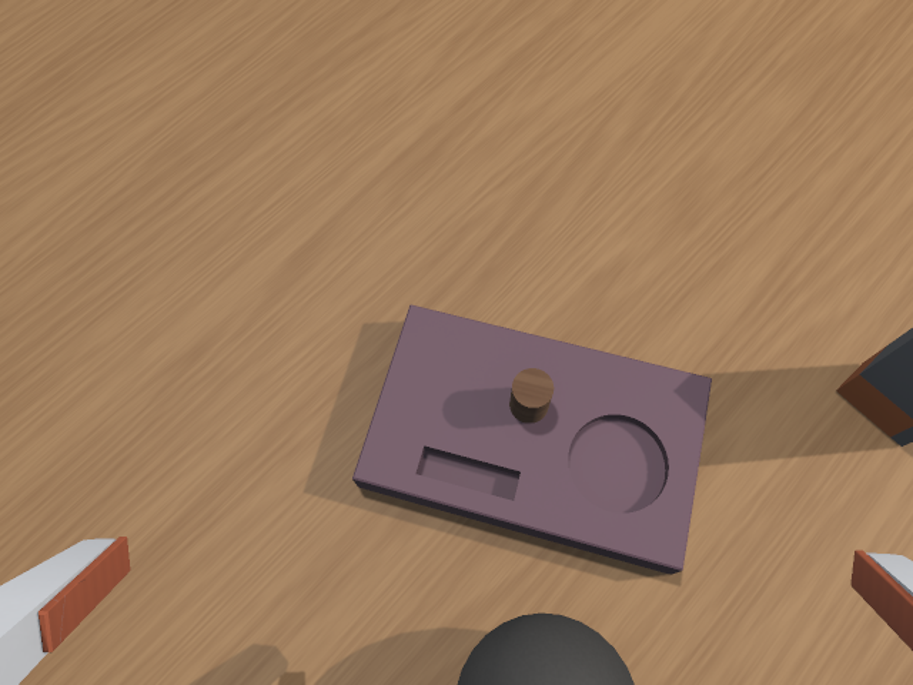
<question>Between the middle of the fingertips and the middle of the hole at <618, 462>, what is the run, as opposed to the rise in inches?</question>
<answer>2</answer>
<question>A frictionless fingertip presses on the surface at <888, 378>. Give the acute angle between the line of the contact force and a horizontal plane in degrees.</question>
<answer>0</answer>
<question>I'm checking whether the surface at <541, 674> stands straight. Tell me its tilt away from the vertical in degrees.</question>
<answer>67</answer>
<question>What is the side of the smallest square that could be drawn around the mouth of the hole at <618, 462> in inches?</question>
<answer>1</answer>
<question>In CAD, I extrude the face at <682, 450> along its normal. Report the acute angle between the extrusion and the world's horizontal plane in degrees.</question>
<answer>90</answer>
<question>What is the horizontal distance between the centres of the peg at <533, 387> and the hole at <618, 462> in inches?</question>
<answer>1</answer>
